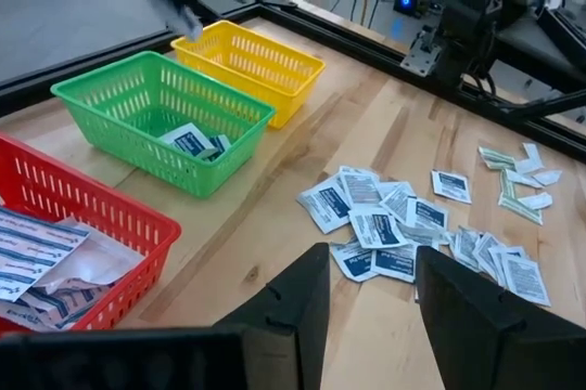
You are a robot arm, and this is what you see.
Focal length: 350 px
Is it false that the red basket near (46, 190) sits right of the photo's centre?
Answer:
yes
Panning which way, right or left, would bring the red basket near (46, 190) through the centre of the view before it exits?
Answer:
left
